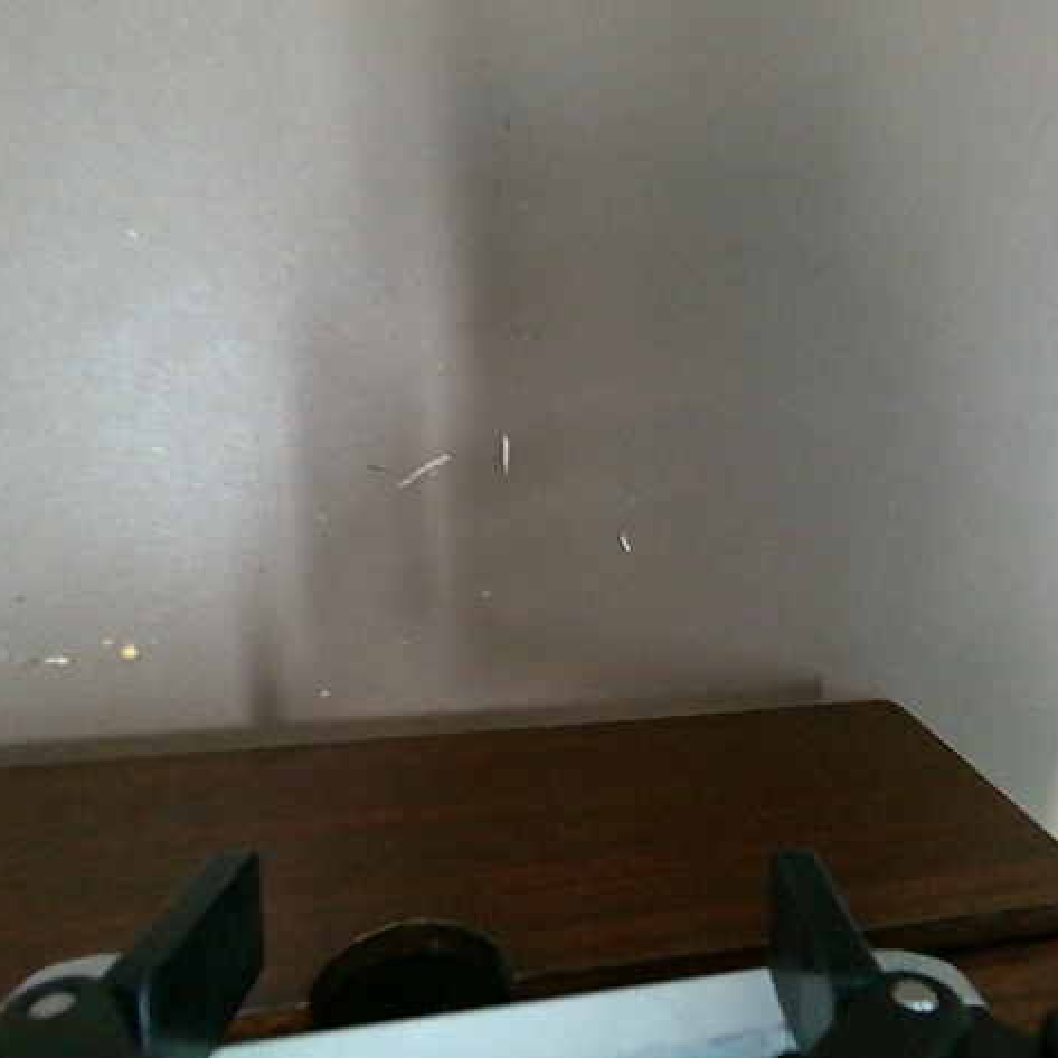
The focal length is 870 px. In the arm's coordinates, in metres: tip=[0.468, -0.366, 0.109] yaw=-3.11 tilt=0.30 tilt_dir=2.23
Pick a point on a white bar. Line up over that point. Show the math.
White bar: pixel (587, 1032)
Where the gripper would land: (516, 874)
Gap right in the picture ≈ 0.006 m
Gap up in the picture ≈ 0.000 m
Picture right, in the arm's axes = (cos(yaw), sin(yaw)) = (cos(-3.11), sin(-3.11)) = (-1.000, -0.032)
Picture up, in the arm's axes = (-sin(yaw), cos(yaw)) = (0.032, -1.000)
Move = gap right · picture right + gap up · picture up = 0.006 · (-1.000, -0.032) + 0.000 · (0.032, -1.000) = (-0.006, 0.000) m
Target = tip + move = (0.468, -0.366) + (-0.006, 0.000) = (0.462, -0.366) m
Length of the move = √((-0.006)² + 0.000²) = 0.006 m
Lined up already (within 0.02 m)? 0.006 < 0.02, so yes
